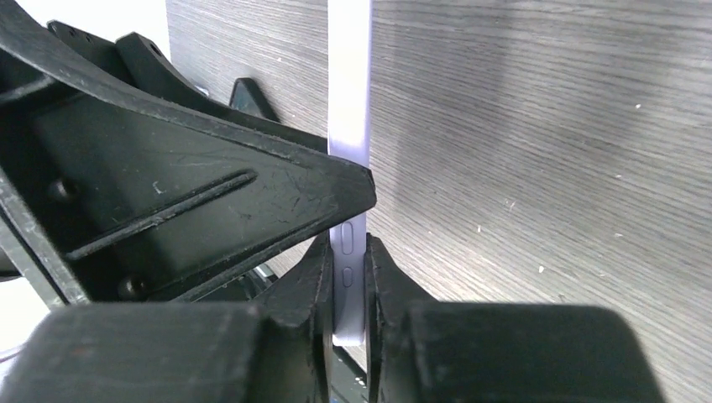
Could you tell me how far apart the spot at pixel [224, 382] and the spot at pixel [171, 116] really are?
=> About 0.083 m.
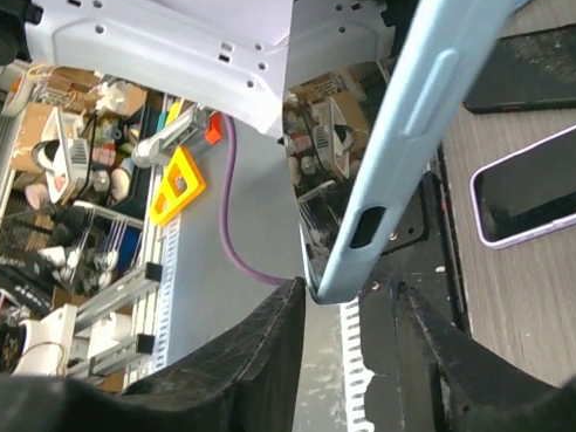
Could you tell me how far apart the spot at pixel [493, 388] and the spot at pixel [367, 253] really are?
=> About 0.051 m.
